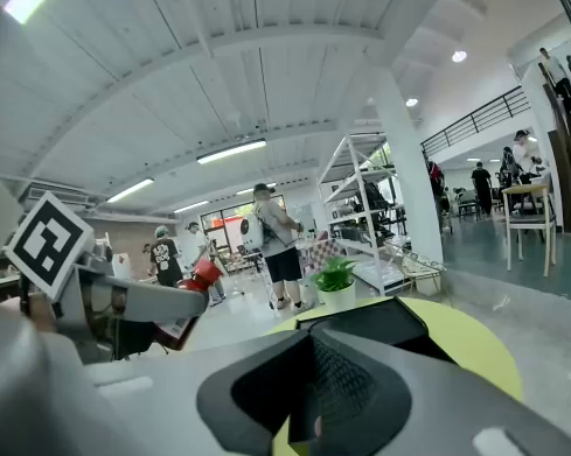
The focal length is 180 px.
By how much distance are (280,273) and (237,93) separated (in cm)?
230.6

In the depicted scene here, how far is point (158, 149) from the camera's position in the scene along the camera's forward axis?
2589 millimetres

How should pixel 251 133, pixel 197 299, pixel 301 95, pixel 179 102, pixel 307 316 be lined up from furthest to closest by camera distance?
pixel 251 133 → pixel 301 95 → pixel 179 102 → pixel 307 316 → pixel 197 299

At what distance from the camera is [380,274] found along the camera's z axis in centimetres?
163.0

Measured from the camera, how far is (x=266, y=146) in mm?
3573

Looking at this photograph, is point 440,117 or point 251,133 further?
point 440,117

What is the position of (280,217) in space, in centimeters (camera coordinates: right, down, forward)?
(-5.2, -11.6, 193.3)

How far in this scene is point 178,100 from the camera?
177.4 cm

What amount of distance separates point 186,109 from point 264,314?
9.487 feet

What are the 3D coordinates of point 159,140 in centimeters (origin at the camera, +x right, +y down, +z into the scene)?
(-196.9, -136.3, 237.3)

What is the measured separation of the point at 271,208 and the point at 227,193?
3.709 meters

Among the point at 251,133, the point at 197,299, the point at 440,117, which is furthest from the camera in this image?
the point at 440,117

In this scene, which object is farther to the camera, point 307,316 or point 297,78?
point 297,78

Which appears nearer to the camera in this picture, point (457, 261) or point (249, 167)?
point (457, 261)

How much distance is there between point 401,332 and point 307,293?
2496 millimetres

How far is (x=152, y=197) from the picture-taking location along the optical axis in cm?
443.3

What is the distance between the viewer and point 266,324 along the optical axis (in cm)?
193.8

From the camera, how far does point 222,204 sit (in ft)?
17.283

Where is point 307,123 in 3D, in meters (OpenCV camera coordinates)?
(0.354, -1.896, 2.940)

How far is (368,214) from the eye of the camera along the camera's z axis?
163.0 centimetres

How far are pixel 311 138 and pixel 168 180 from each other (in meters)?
3.366

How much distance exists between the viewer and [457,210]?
10.748 feet

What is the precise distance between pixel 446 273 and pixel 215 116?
11.282 ft
